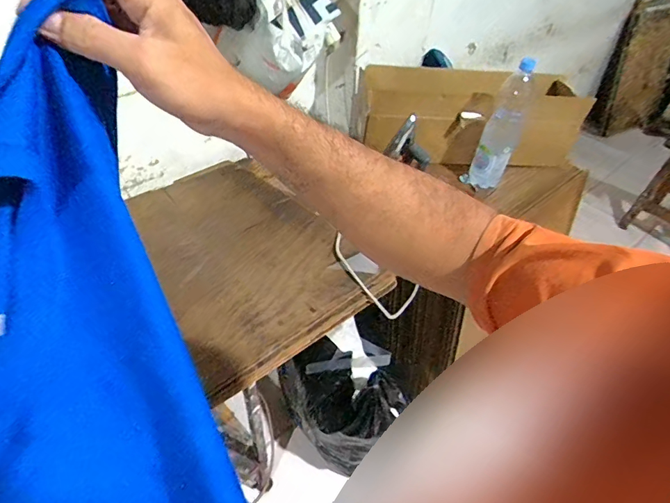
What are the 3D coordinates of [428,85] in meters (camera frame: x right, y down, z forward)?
(0.249, -0.441, 1.152)

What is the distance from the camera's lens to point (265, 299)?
873 mm

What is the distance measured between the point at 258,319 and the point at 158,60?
2.140 feet

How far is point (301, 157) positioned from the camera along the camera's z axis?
12.26 inches

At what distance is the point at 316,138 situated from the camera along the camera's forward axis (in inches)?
12.24

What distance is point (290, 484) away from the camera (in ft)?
4.565

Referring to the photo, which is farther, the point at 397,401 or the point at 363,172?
the point at 397,401

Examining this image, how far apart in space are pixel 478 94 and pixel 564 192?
1.706ft

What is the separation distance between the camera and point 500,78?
1.045 metres

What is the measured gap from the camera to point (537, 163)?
128.1 cm

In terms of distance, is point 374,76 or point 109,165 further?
point 374,76

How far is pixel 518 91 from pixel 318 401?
987 mm

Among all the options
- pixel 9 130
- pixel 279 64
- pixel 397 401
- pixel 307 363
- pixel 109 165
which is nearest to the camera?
pixel 9 130

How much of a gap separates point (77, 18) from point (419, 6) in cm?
120.9

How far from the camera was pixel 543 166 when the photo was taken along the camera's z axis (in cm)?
129.0

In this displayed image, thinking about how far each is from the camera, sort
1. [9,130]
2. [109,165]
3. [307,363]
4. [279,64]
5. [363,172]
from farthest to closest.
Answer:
[307,363] > [279,64] > [363,172] > [109,165] > [9,130]

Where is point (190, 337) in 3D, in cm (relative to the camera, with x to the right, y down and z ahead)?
(-27.0, 16.2, 81.0)

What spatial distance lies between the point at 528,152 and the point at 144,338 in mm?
1225

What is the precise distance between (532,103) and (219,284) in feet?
2.894

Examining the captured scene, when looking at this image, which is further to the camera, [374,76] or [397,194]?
[374,76]

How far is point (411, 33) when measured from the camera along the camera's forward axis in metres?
1.327

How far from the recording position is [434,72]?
1.117 meters

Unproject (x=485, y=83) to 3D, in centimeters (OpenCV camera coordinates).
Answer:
(37.1, -41.5, 106.6)
